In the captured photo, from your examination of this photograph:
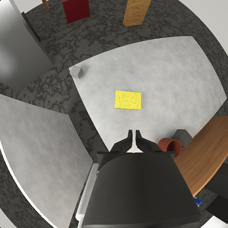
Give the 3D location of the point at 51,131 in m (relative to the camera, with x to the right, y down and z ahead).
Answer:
(-0.451, 0.122, 0.664)

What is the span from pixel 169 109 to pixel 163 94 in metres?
0.078

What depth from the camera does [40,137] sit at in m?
0.495

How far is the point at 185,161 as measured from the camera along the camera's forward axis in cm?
52.2

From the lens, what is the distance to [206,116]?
1.536 feet

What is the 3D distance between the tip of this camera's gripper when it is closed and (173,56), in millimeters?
585

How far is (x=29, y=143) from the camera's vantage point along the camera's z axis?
0.386 metres

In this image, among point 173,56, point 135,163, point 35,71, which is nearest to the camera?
point 135,163

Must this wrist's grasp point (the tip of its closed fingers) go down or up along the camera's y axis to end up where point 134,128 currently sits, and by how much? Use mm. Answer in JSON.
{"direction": "down", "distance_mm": 24}

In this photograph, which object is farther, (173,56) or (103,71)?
(173,56)

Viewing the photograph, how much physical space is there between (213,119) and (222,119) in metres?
0.126

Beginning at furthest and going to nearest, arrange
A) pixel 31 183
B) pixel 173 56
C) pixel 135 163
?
pixel 173 56, pixel 31 183, pixel 135 163

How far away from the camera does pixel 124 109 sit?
1.458ft

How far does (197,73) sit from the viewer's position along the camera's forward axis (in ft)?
1.629

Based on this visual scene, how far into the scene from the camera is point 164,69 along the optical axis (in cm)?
47.9

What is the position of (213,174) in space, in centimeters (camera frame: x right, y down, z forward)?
(47.0, 30.0, 28.5)

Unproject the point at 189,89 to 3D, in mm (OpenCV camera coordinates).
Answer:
(420, -141, 477)

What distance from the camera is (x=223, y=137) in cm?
42.1

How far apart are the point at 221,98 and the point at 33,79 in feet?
7.260

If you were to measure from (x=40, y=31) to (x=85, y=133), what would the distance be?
7.574ft

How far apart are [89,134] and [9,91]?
67.64 inches

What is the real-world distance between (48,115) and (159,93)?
78.2 centimetres

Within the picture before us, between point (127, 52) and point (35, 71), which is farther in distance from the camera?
point (35, 71)

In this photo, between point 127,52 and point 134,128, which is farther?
point 127,52

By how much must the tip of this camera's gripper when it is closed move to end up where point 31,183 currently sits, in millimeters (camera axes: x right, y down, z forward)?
(-366, 229, 86)

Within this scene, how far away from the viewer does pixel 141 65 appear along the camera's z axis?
47.2 cm

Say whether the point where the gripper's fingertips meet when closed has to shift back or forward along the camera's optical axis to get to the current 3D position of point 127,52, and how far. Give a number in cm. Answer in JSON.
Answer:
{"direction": "forward", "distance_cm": 30.0}
